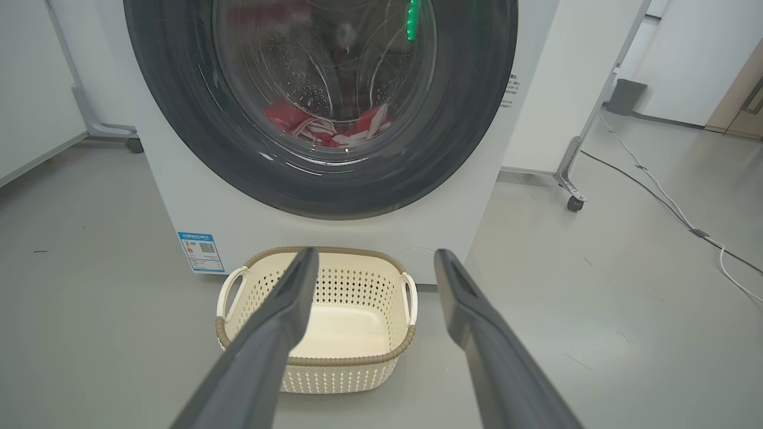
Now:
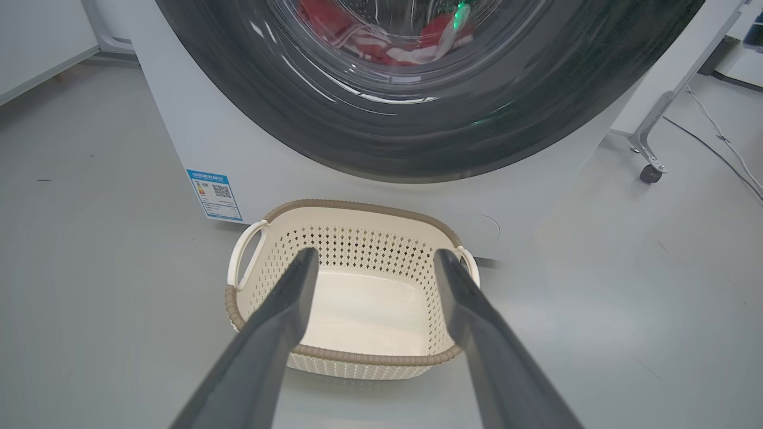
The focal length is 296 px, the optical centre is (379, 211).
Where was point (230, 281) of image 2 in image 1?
[219, 314]
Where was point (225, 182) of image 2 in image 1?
[210, 240]
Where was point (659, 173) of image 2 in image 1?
[581, 202]
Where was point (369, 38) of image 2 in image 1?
[320, 128]
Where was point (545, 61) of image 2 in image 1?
[434, 135]
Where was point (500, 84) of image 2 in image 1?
[409, 151]
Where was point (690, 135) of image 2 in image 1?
[611, 168]
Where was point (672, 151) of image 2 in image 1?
[595, 182]
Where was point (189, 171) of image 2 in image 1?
[180, 233]
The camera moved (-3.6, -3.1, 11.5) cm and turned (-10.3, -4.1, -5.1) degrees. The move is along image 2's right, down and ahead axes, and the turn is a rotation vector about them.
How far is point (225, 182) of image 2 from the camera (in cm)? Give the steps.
Match in image 1: (210, 240)
Lens distortion: small
Without the rotation = (210, 240) rotated by (10.3, 4.1, 5.1) degrees = (237, 173)
Shift in x = 237 - 225 = 12 px
Pixels from centre = 237 - 379 = -142 px
Depth = (focal length × move right - pixels from centre × move ahead) / shift = (296 × (-3.6) - (-142) × 11.5) / 12 = (-1065.6 - (-1633)) / 12 = 567.4 / 12 = 47.3 cm
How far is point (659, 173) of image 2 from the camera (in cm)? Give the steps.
Match in image 1: (581, 202)
Lens distortion: too large to triangulate
Estimated depth ≈ 84.3 cm
